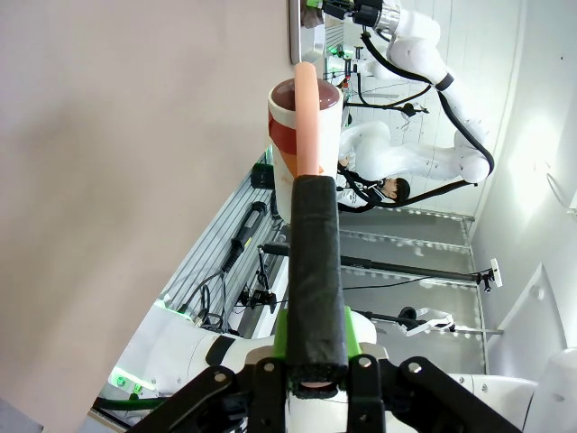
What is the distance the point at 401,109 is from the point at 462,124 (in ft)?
5.833

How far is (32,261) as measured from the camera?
182mm

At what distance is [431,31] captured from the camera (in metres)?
0.679

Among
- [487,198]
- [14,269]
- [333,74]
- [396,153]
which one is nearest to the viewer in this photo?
[14,269]

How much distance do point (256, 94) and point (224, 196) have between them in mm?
198

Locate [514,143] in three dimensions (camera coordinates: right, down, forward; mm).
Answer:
(2572, -883, 3015)

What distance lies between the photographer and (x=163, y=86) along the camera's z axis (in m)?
0.300

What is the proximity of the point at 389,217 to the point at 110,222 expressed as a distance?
436.1cm

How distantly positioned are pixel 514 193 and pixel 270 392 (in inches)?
148.86

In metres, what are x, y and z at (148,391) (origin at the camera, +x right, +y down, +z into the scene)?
(-0.233, 0.284, 0.460)

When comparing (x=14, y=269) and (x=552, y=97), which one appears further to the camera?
(x=552, y=97)

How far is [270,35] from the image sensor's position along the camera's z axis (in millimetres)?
557

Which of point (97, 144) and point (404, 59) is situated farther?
point (404, 59)

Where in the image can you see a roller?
(307, 117)

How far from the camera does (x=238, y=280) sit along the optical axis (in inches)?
38.03

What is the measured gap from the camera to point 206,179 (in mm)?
430

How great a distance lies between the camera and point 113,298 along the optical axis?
0.274 metres

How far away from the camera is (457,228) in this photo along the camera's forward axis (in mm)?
4116
